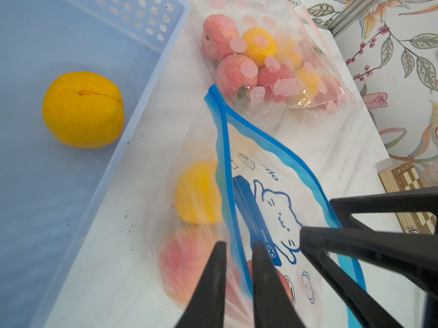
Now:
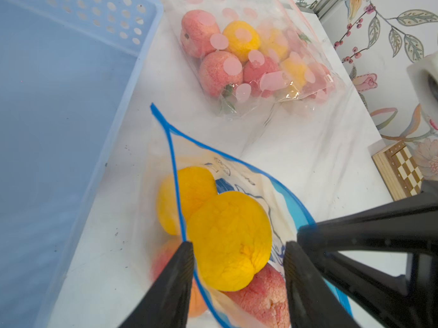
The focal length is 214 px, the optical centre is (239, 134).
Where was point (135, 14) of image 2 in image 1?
[163, 12]
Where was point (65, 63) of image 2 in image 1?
[94, 52]
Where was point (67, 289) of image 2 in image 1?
[76, 262]
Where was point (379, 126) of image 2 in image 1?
[387, 144]
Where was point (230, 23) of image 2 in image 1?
[249, 29]
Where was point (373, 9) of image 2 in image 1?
[387, 31]
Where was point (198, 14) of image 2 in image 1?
[219, 18]
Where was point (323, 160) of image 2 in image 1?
[329, 171]
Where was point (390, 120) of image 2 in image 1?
[399, 140]
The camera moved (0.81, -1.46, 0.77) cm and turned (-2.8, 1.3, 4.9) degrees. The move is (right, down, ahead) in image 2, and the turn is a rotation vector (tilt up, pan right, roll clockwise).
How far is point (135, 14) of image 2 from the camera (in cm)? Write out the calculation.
In image 1: (163, 12)
Lens distortion: small, but non-square pixels can throw off triangulation
Depth by eye ≈ 24.2 cm
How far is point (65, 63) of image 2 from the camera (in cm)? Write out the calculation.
In image 1: (94, 52)
Lens distortion: small, but non-square pixels can throw off triangulation
Depth by eye ≈ 23.9 cm
